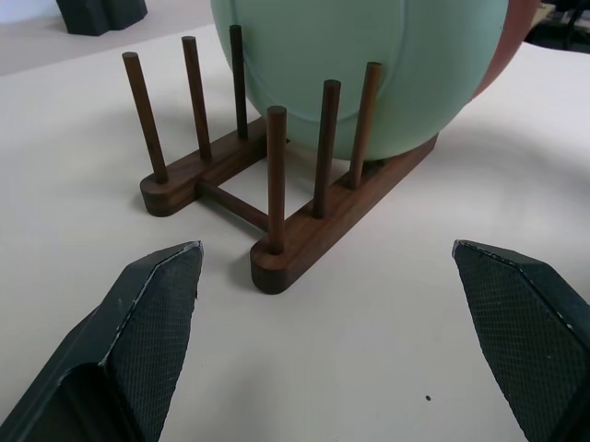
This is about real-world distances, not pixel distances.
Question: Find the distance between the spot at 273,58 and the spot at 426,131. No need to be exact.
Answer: 11cm

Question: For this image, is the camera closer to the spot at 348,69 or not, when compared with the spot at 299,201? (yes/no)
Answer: Yes

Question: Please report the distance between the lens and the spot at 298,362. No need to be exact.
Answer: 16cm

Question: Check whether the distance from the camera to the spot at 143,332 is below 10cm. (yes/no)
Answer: Yes

